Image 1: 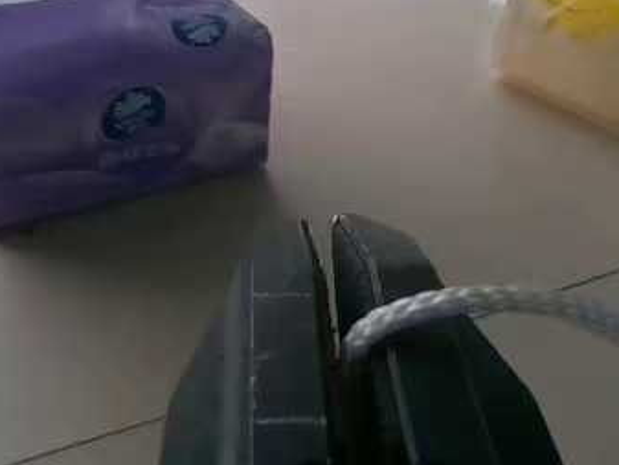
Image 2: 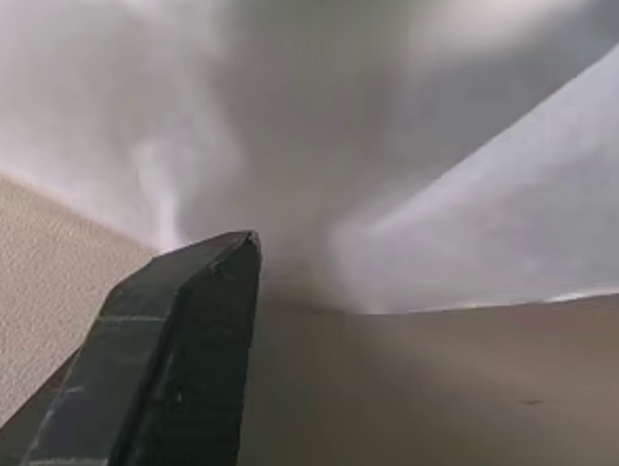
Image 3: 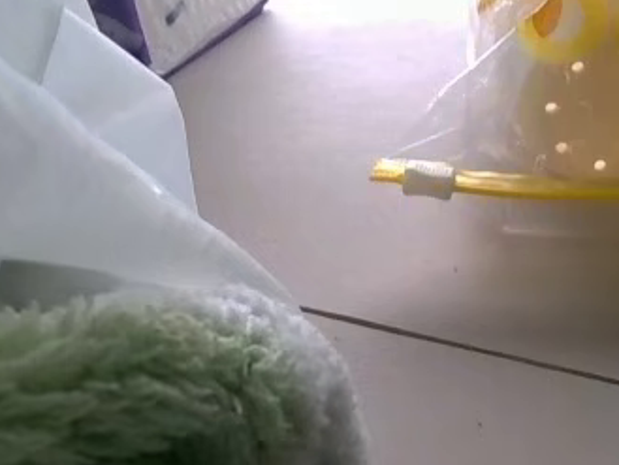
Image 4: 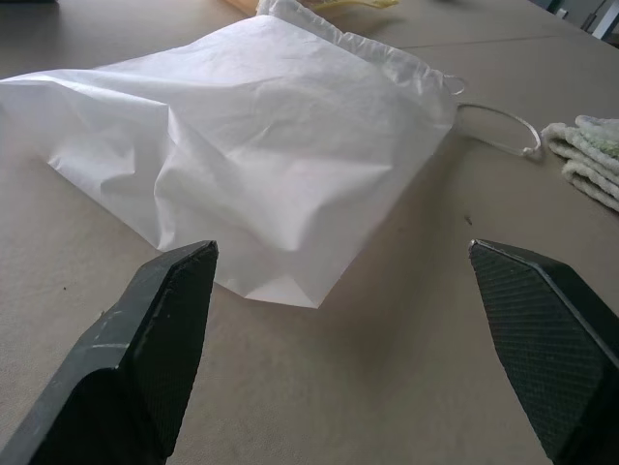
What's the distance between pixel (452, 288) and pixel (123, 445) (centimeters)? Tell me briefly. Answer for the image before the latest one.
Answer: Best guess: 13.8 cm.
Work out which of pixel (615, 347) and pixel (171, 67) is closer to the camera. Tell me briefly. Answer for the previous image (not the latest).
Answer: That's pixel (615, 347).
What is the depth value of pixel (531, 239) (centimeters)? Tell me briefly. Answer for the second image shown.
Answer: It's 8.1 cm away.
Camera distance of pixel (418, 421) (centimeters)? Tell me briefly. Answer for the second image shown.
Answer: 9.9 cm from the camera.
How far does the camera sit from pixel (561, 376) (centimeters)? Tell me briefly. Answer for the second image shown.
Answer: Approximately 10.0 cm.
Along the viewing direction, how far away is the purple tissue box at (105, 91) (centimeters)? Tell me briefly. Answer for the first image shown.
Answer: Approximately 25.1 cm.
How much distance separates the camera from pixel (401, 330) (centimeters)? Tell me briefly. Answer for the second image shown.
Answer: That's 10.1 cm.
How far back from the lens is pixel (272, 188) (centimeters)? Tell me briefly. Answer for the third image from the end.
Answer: It's about 9.7 cm away.
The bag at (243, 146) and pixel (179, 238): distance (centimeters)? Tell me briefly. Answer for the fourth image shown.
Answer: About 4.3 cm.
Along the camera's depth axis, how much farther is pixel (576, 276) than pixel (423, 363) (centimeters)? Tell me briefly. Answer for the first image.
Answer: It's 19.4 cm deeper.
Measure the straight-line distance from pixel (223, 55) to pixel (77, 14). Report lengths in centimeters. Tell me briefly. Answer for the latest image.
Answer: It's about 14.3 cm.
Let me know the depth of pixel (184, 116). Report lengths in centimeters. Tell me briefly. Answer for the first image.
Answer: Pixel (184, 116) sits about 27.0 cm away.
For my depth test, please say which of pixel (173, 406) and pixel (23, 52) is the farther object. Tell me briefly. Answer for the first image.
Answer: Pixel (23, 52) is deeper.
